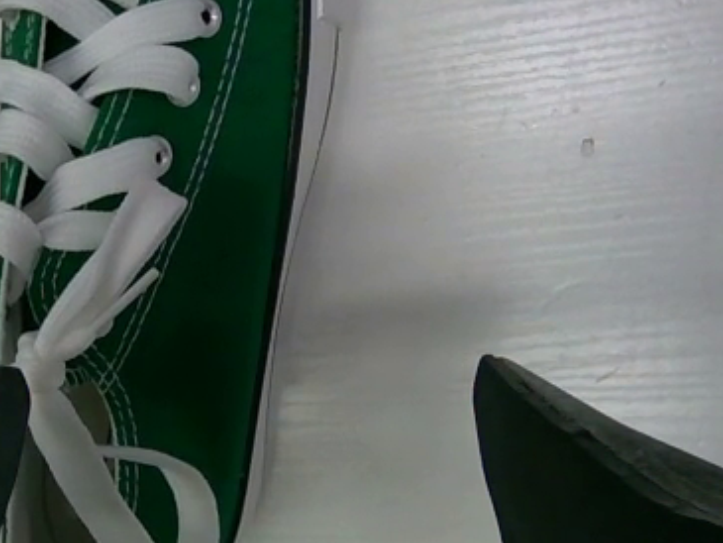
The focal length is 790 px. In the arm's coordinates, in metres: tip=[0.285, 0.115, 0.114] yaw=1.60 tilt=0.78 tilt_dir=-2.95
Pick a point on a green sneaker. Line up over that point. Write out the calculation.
Green sneaker: pixel (163, 74)
Spot straight below the gripper: (307, 311)
Offset right in the picture ~ -0.023 m
Offset up in the picture ~ 0.062 m
Picture right, in the arm's axes = (cos(yaw), sin(yaw)) = (cos(1.60), sin(1.60)) = (-0.029, 1.000)
Picture up, in the arm's axes = (-sin(yaw), cos(yaw)) = (-1.000, -0.029)
Move = offset right * picture right + offset up * picture up = -0.023 * (-0.029, 1.000) + 0.062 * (-1.000, -0.029) = (-0.061, -0.025) m
Goal = tip + move = (0.285, 0.115) + (-0.061, -0.025) = (0.224, 0.090) m
Length of the move = sqrt((-0.061)**2 + (-0.025)**2) = 0.066 m
Lined up already (within 0.02 m)? 0.066 >= 0.02, so no
